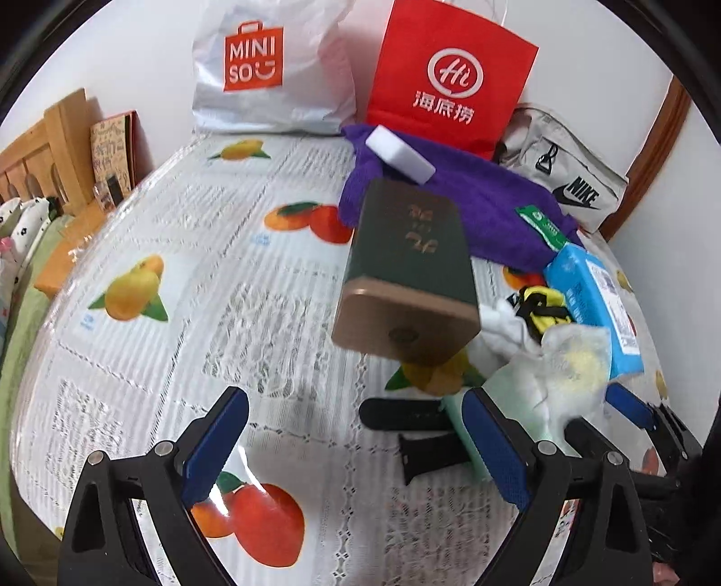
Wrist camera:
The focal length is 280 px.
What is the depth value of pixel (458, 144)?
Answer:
approximately 0.371 metres
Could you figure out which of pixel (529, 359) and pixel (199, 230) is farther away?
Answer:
pixel (199, 230)
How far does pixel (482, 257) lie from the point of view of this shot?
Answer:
approximately 0.261 metres
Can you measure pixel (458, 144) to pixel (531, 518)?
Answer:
approximately 0.481 metres
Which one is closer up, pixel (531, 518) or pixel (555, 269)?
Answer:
pixel (531, 518)
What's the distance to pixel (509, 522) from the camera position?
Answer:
approximately 0.130 metres
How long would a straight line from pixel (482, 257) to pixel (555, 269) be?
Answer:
approximately 0.099 metres
